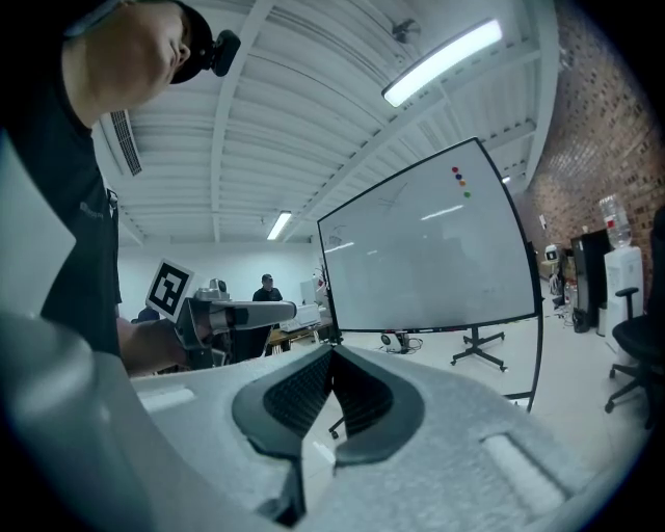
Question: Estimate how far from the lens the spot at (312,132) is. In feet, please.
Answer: 5.0 ft

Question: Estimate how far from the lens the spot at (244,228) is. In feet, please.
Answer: 11.2 ft

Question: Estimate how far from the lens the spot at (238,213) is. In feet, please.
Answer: 9.1 ft

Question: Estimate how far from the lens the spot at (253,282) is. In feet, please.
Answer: 12.1 ft

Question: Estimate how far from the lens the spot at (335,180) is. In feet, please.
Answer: 7.9 ft

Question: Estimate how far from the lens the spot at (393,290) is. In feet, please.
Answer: 2.8 ft

